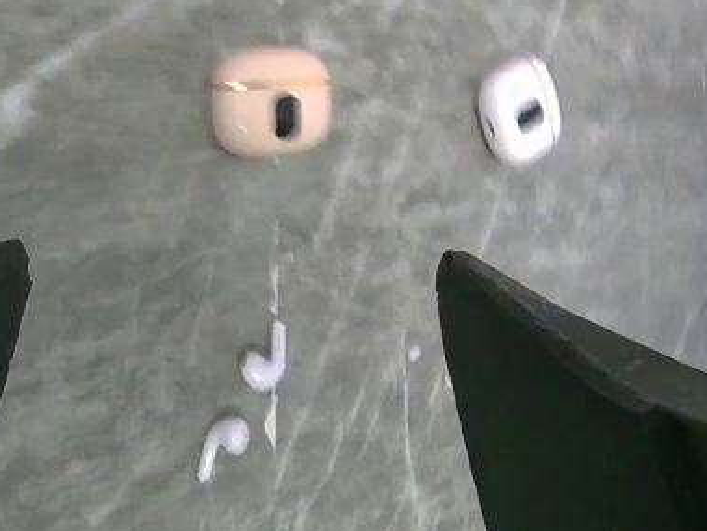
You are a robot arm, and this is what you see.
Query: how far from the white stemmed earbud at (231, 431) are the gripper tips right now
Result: About 0.194 metres.
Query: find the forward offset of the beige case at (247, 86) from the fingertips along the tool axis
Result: About 0.130 metres.
